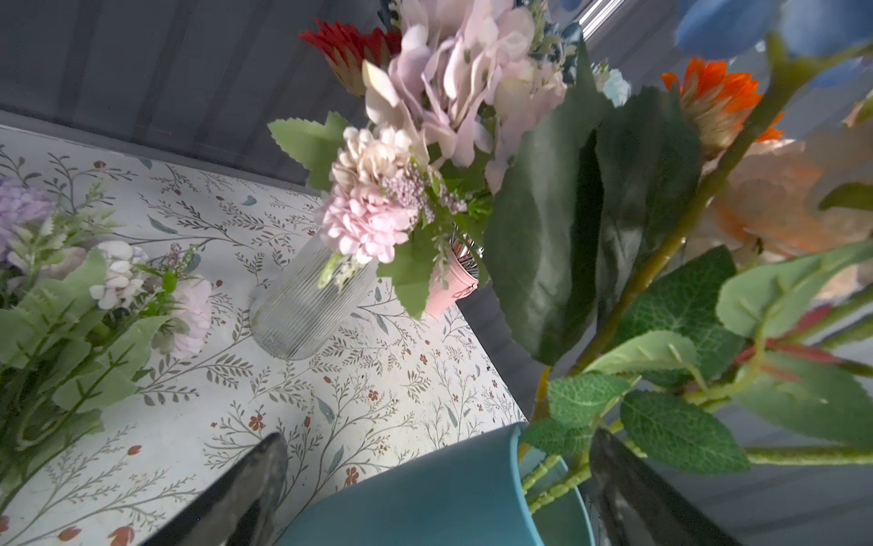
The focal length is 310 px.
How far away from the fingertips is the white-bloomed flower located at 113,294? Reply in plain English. 22.3 cm from the fingertips.
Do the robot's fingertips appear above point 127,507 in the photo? Yes.
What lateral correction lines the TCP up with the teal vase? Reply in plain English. 0.7 cm right or so.
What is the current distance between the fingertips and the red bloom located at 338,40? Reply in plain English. 21.6 cm, roughly.
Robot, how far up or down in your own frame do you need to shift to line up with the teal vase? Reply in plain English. That's 7.7 cm down, gripper frame.
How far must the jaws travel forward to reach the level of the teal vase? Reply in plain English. Close to 2.7 cm.
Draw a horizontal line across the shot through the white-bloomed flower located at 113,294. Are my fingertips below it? Yes.
